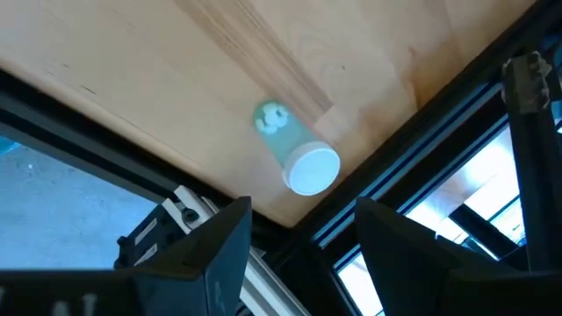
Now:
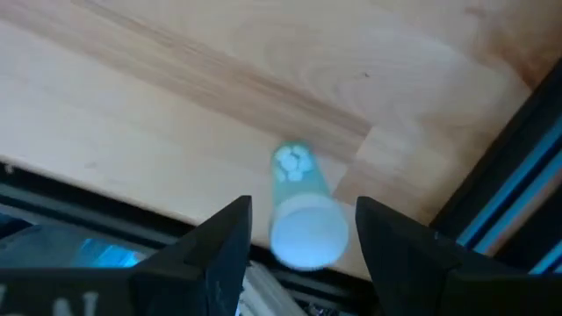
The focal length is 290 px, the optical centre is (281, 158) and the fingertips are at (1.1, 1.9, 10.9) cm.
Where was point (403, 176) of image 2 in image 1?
[336, 147]
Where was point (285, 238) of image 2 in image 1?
[300, 175]
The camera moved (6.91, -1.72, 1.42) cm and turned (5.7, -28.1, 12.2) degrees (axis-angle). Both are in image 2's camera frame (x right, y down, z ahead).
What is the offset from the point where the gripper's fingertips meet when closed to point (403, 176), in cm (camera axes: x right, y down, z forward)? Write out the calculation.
In image 1: (336, 147)
Lens distortion: small
With the camera's turn undone = (336, 147) rotated by (-5.7, 28.1, -12.2) degrees = (512, 145)
Shift in x = 512 - 403 = 109 px
Pixels from centre = 512 - 281 = 231 px
Depth = (focal length · move right - pixels from centre · move ahead) / shift = (290 · 6.91 - 231 · 1.42) / 109 = (2003.9 - 328.02) / 109 = 1675.88 / 109 = 15.4 cm
Right of the camera = (x - centre x) · depth / focal length = (403 - 281) · 15.4 / 290 = 6.5 cm
Down from the camera = (y - centre y) · depth / focal length = (176 - 158) · 15.4 / 290 = 1.0 cm
Offset = (right, down, depth) - fingertips = (6.5, 1.0, 15.4) - (1.1, 1.9, 10.9) = (5.4, -0.9, 4.5) cm
Between the fingers? no
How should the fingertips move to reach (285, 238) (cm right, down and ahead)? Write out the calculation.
In image 1: (300, 175)
Lens distortion: small
With the camera's turn undone = (300, 175) rotated by (-5.7, 28.1, -12.2) degrees = (469, 188)
Shift in x = 469 - 285 = 184 px
Pixels from centre = 469 - 281 = 188 px
Depth = (focal length · move right - pixels from centre · move ahead) / shift = (290 · 6.91 - 188 · 1.42) / 184 = (2003.9 - 266.96) / 184 = 1736.94 / 184 = 9.4 cm
Right of the camera = (x - centre x) · depth / focal length = (285 - 281) · 9.4 / 290 = 0.1 cm
Down from the camera = (y - centre y) · depth / focal length = (238 - 158) · 9.4 / 290 = 2.6 cm
Offset = (right, down, depth) - fingertips = (0.1, 2.6, 9.4) - (1.1, 1.9, 10.9) = (-1.0, 0.7, -1.5) cm
Between the fingers? yes
